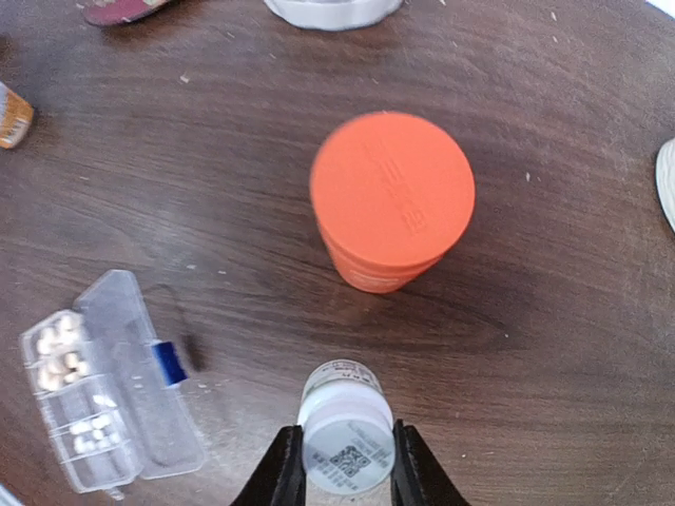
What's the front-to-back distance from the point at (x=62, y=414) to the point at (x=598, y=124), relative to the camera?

roughly 3.4 cm

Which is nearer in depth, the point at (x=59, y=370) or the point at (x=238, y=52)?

the point at (x=59, y=370)

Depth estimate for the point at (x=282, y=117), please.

roughly 23.2 cm

